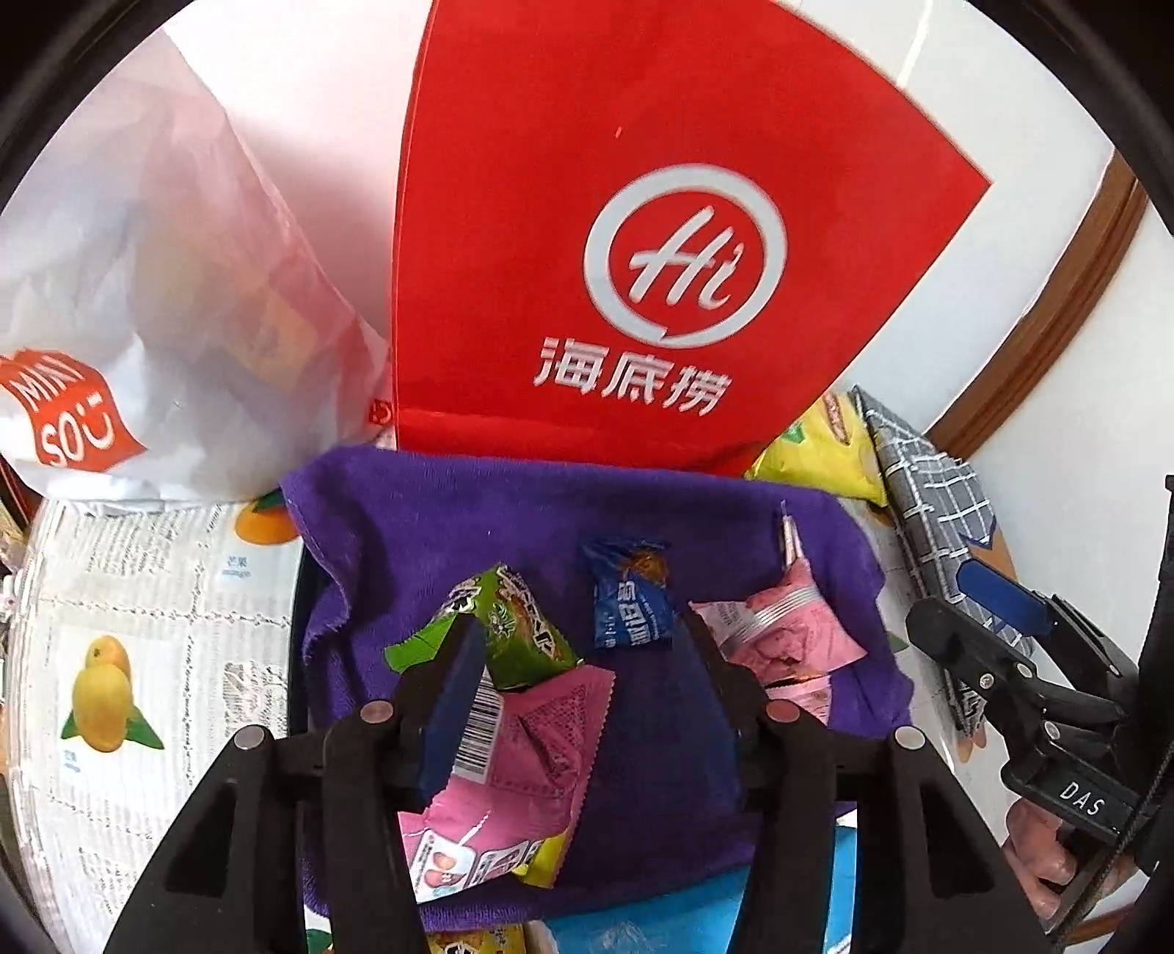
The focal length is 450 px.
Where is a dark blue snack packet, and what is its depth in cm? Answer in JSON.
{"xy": [633, 610], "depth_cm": 21.8}
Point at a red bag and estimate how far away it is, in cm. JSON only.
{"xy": [662, 216], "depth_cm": 13.6}
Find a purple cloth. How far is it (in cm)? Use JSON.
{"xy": [397, 528], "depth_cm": 21.6}
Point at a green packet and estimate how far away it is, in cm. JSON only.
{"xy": [527, 650], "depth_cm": 17.0}
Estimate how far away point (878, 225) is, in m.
0.13
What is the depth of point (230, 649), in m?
0.16
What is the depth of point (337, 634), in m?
0.17
